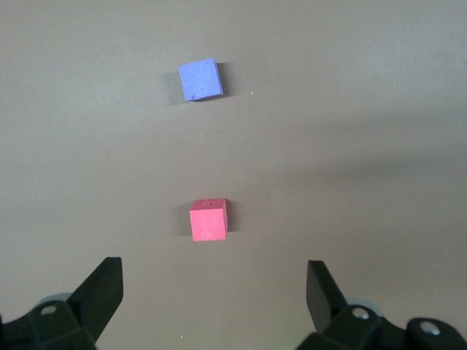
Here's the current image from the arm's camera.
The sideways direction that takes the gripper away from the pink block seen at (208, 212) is right.
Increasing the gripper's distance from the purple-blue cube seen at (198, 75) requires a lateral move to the right.
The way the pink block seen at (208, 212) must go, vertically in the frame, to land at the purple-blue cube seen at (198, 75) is up.
